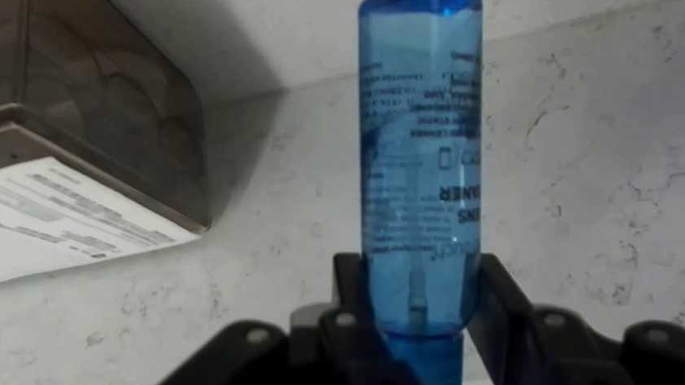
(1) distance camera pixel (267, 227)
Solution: It's roughly 29.1 centimeters from the lens.
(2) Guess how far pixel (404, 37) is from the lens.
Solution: It's about 14.7 centimeters away.
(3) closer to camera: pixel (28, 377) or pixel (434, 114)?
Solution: I'd say pixel (434, 114).
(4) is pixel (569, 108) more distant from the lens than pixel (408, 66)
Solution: Yes.
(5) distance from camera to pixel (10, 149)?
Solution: Depth: 17.8 centimeters.
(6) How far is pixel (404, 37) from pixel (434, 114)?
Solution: It's about 2.0 centimeters.
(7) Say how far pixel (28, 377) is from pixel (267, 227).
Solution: I'd say 14.6 centimeters.
